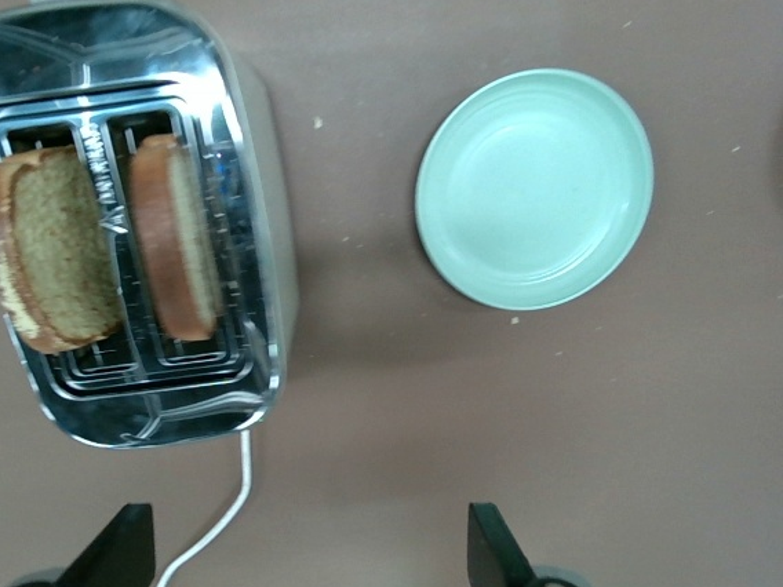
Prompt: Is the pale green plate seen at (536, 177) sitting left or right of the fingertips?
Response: right

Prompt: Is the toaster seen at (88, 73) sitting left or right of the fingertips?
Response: left

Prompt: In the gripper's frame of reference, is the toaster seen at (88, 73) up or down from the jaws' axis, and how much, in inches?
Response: up 6.8 in

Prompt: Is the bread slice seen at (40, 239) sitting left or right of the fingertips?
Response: left

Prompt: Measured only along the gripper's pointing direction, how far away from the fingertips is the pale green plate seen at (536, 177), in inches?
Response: 12.3 in

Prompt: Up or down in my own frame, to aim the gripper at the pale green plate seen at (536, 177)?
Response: up

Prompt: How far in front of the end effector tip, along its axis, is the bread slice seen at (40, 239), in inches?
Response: 4.3 in

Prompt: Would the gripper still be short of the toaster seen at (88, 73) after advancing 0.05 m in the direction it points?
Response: yes

